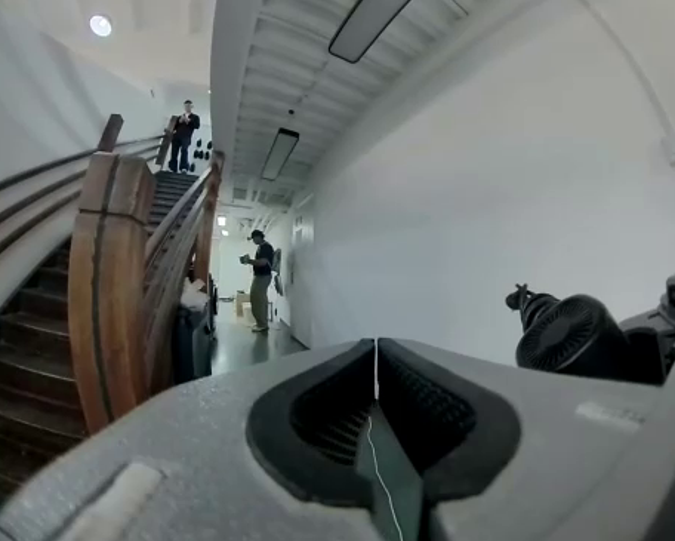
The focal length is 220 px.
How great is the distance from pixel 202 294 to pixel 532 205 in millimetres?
2379

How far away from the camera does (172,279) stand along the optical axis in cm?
154.4

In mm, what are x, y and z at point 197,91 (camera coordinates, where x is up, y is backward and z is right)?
(3674, -3662, -3271)

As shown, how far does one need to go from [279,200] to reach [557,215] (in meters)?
4.26

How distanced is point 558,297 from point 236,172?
4091 millimetres

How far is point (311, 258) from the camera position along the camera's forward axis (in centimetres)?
292.0

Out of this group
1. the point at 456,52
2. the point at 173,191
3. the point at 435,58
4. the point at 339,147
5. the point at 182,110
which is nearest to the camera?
the point at 456,52

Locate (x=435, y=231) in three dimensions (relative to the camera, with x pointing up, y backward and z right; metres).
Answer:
(0.198, -1.105, 0.524)

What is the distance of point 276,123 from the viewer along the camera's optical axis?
2133 mm

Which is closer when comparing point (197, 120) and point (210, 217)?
point (210, 217)

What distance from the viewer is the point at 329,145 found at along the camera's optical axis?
2.55 metres

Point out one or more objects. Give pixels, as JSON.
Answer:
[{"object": "wooden staircase", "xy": [133, 282]}]

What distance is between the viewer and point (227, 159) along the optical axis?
2.66 m

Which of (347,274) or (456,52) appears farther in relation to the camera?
(347,274)

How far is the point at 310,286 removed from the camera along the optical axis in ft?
9.61

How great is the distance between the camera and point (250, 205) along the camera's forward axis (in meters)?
4.15

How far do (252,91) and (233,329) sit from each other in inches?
142.53

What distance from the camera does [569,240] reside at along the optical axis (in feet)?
1.71
